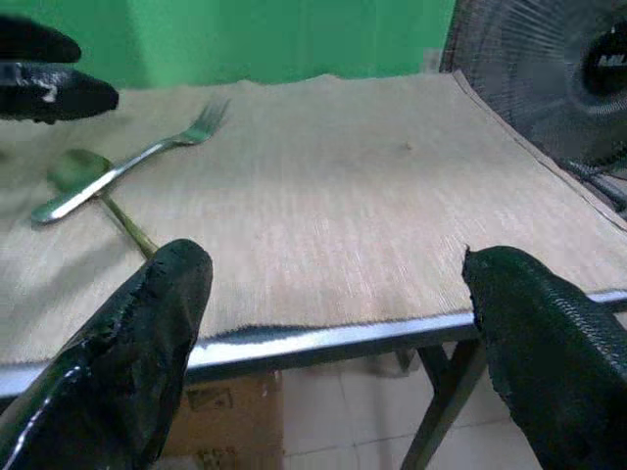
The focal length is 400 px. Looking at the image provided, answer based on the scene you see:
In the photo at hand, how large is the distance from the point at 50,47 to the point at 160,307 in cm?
24.5

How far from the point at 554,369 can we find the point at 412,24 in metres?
0.453

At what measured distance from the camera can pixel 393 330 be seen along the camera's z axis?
205 mm

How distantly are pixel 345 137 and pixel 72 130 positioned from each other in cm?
25.5

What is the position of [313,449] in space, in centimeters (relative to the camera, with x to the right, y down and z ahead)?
(0.4, 43.7, 79.0)

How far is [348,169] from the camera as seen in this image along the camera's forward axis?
31.7 centimetres

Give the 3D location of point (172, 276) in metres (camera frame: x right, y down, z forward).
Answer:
(-0.028, 0.009, 0.080)

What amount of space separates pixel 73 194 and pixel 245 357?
0.181 meters

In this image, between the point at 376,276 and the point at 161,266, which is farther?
the point at 376,276

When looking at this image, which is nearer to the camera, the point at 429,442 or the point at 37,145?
the point at 37,145

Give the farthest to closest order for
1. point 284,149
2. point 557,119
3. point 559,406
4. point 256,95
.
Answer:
point 557,119 > point 256,95 > point 284,149 > point 559,406

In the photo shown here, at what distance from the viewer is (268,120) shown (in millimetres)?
383

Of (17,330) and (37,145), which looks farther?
(37,145)

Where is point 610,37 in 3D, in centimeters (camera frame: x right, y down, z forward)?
(37.7, -24.4, 49.9)

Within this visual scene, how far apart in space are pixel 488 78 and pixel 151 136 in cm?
43.0

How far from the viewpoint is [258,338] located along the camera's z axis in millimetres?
203

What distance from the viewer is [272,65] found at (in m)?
0.445

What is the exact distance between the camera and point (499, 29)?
49.7cm

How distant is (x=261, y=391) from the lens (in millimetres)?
483

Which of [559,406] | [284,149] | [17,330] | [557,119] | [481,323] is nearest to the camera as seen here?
[559,406]

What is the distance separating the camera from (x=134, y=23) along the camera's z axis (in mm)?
400

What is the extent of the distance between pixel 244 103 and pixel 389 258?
25.7 centimetres

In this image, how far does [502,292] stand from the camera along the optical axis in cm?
8.2
